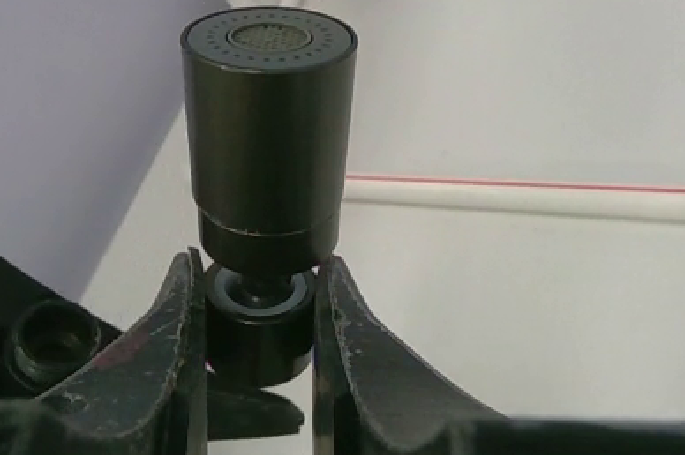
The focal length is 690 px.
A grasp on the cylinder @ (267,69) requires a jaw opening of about 2.6 centimetres.
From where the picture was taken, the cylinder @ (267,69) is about 9.9 centimetres away.
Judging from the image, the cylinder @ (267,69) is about 4.5 centimetres long.
